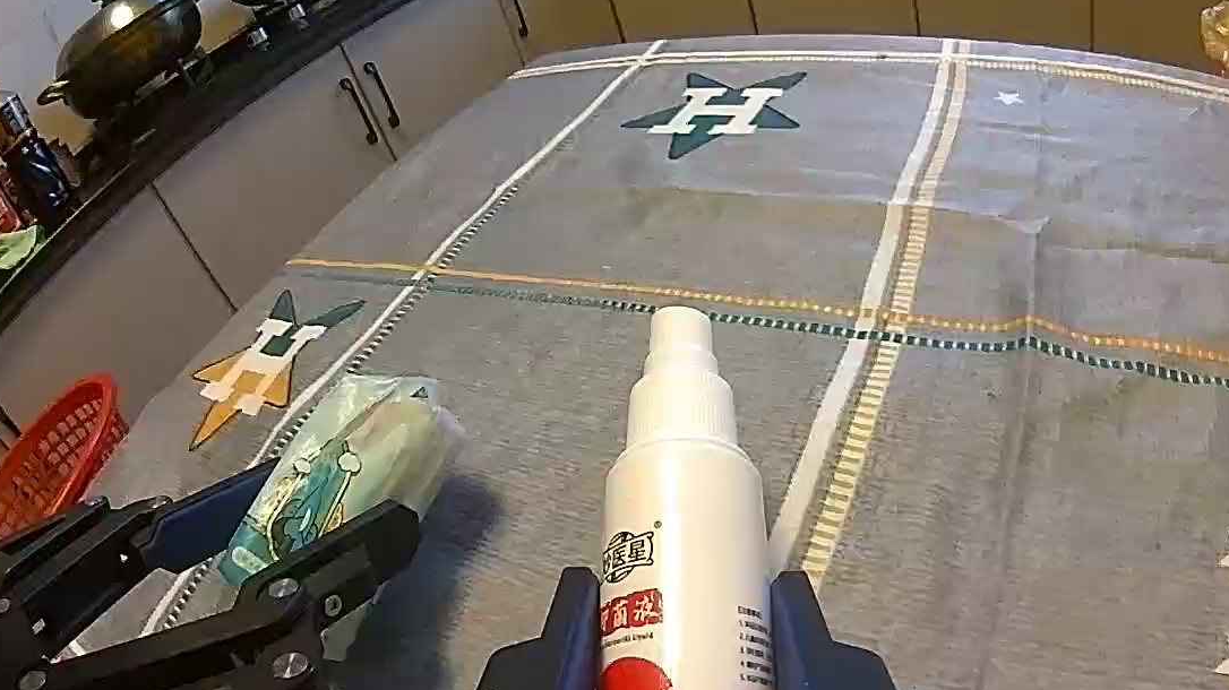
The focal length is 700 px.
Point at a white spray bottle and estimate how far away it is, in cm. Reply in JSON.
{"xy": [686, 567], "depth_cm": 10.8}
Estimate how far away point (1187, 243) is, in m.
0.210
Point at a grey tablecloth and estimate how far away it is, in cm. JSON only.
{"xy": [1088, 420], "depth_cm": 17.4}
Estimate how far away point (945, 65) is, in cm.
35.2
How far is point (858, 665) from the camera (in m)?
0.090
